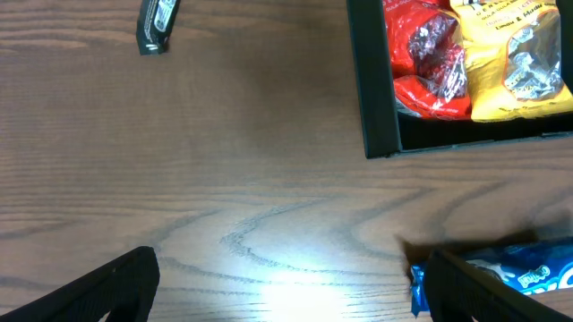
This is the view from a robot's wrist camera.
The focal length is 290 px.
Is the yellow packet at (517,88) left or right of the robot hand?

right

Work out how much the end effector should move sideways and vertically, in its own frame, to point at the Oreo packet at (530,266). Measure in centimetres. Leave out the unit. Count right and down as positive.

22.0, 12.8

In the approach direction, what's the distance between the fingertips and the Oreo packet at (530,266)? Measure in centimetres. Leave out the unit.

12.2

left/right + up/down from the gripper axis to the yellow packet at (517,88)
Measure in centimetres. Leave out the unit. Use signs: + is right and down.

19.0, -2.2

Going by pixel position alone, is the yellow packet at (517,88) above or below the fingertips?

above

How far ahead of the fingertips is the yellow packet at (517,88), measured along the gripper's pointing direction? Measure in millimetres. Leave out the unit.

170

